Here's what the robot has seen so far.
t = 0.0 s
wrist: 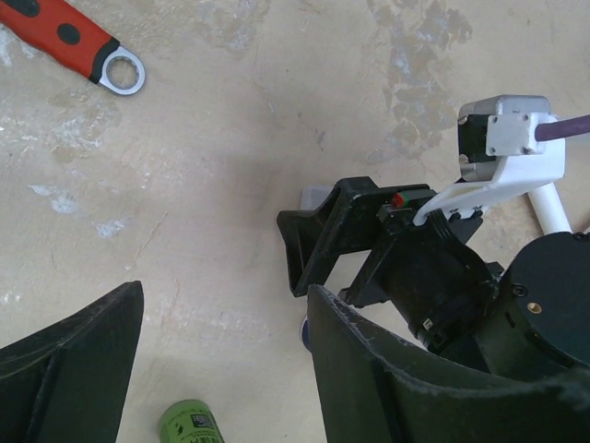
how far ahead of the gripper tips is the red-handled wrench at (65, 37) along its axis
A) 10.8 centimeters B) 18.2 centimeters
B
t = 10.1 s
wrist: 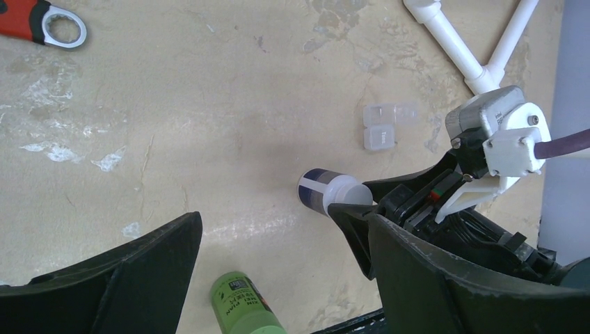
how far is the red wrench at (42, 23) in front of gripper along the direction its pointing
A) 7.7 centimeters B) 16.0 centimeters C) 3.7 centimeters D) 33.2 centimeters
B
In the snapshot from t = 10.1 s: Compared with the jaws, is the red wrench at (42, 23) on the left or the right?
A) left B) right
A
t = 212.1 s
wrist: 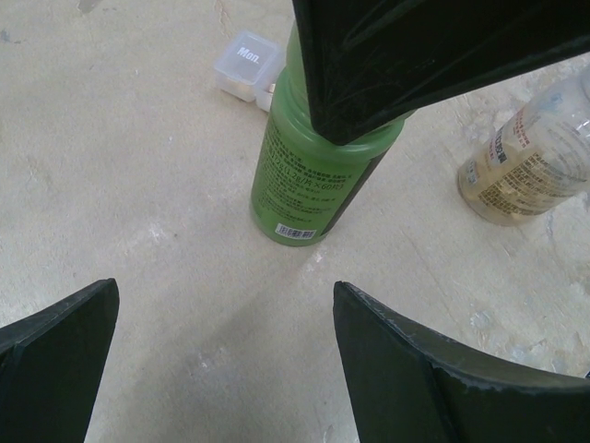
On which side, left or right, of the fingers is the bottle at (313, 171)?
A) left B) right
B
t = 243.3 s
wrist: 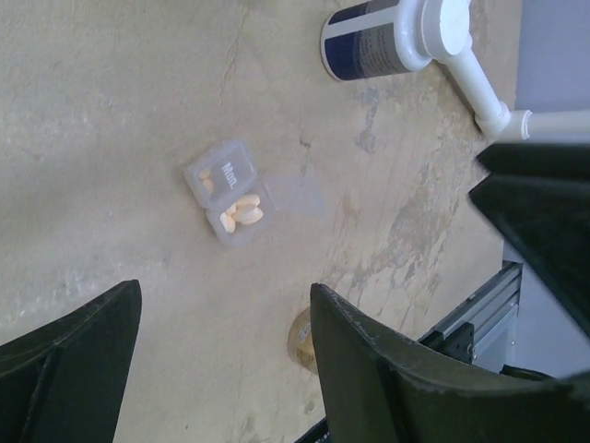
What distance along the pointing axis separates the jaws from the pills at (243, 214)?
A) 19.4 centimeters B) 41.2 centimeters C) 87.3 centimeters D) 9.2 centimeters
D
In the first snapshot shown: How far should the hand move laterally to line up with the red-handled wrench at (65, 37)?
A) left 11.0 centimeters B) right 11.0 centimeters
A
